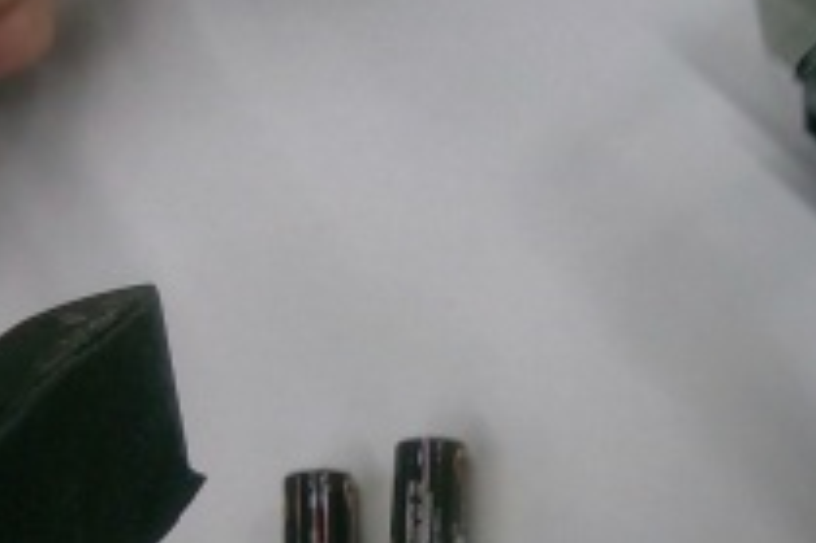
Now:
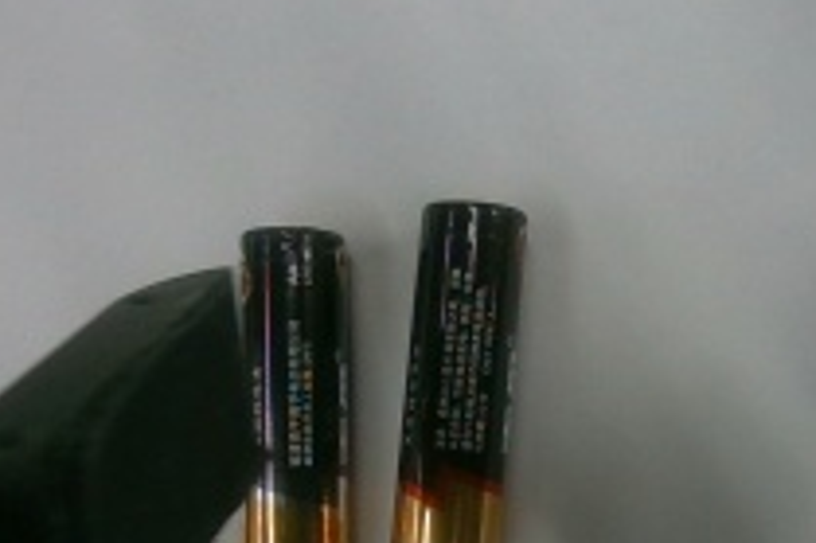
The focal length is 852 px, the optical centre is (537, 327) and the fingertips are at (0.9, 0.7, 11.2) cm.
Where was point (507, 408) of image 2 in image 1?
out of view
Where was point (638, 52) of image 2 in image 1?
[535, 325]
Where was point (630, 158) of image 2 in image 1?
[536, 396]
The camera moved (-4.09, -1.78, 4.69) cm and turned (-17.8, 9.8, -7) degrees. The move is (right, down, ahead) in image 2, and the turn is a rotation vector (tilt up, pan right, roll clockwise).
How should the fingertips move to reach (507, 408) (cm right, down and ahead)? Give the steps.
Same point in image 1: out of view, so can't triangulate
Depth ≈ 11.1 cm
Right of the camera = (x - centre x) · depth / focal length = (507 - 537) · 11.1 / 852 = -0.4 cm
Down from the camera = (y - centre y) · depth / focal length = (408 - 327) · 11.1 / 852 = 1.1 cm
Offset = (right, down, depth) - fingertips = (-0.4, 1.1, 11.1) - (0.9, 0.7, 11.2) = (-1.3, 0.4, -0.1) cm
Between the fingers? yes
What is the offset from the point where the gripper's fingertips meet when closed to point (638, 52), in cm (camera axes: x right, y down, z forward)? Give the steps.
Same point in image 1: (535, 325)
Lens distortion: small
With the camera's turn undone = (535, 325) rotated by (17.8, -9.8, 7) degrees = (400, 39)
Shift in x = 400 - 638 = -238 px
Pixels from centre = 400 - 537 = -137 px
Depth = (focal length · move right - pixels from centre · move ahead) / shift = (852 · (-4.09) - (-137) · 4.69) / (-238) = (-3484.68 - (-642.53)) / (-238) = -2842.15 / (-238) = 11.9 cm
Right of the camera = (x - centre x) · depth / focal length = (638 - 537) · 11.9 / 852 = 1.4 cm
Down from the camera = (y - centre y) · depth / focal length = (52 - 327) · 11.9 / 852 = -3.8 cm
Offset = (right, down, depth) - fingertips = (1.4, -3.8, 11.9) - (0.9, 0.7, 11.2) = (0.5, -4.5, 0.7) cm
Between the fingers? no
